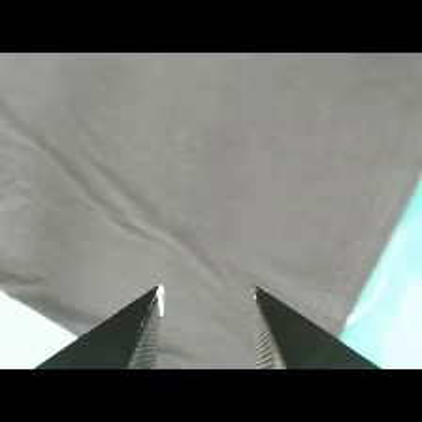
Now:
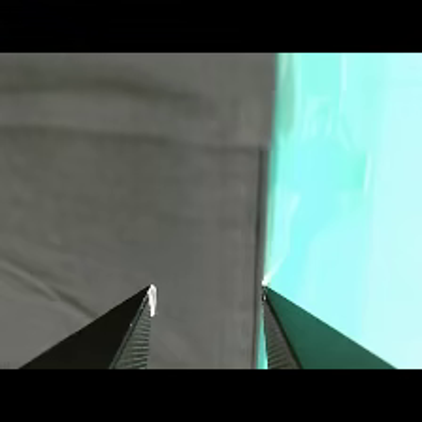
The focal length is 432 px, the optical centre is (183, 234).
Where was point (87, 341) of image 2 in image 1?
on the gripper
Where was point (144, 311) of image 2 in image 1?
on the gripper
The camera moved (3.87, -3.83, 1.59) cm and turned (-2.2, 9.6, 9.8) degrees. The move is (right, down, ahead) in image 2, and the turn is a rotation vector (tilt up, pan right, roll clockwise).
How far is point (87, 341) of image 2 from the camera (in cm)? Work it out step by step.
Match in image 1: it moves with the camera, so can't triangulate
Depth ≈ 11.8 cm
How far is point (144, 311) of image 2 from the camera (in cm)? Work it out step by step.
Match in image 1: it moves with the camera, so can't triangulate
Depth ≈ 14.4 cm
